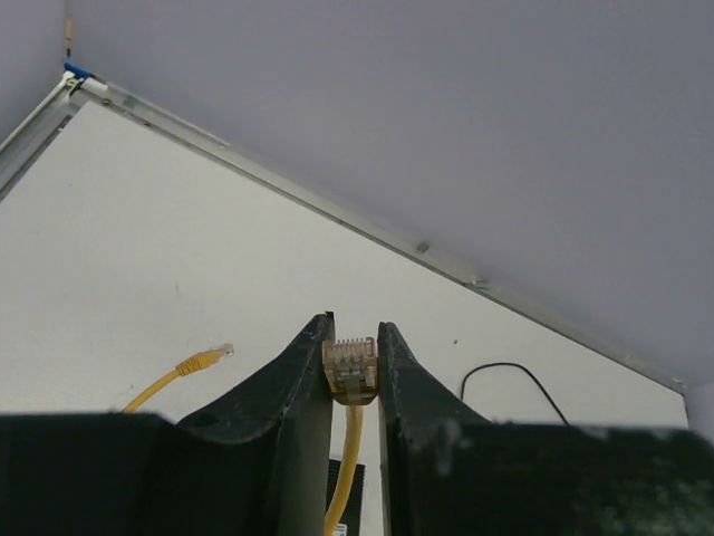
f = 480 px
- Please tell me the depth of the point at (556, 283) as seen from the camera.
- 761 millimeters
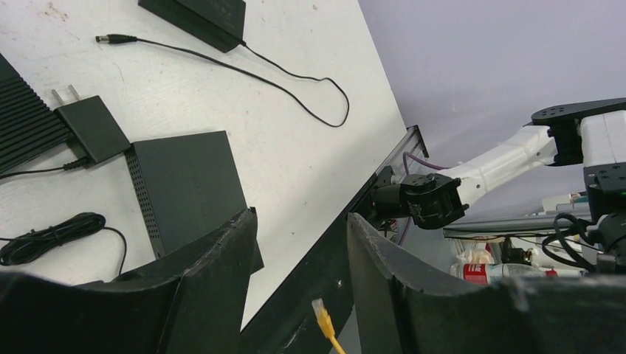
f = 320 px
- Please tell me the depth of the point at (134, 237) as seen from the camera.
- 285 millimeters
